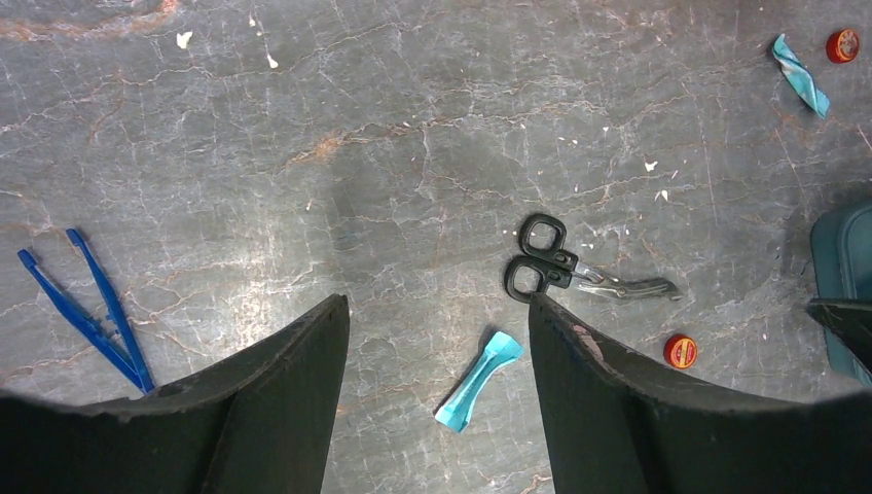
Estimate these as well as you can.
Input: How far forward until the jaws are level with the teal compartment tray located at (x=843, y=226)? Tell me briefly.
Output: 16.1 cm ahead.
Input: side-to-side offset of the teal compartment tray from fingertips
Tell me briefly.
Output: About 33.3 cm right.
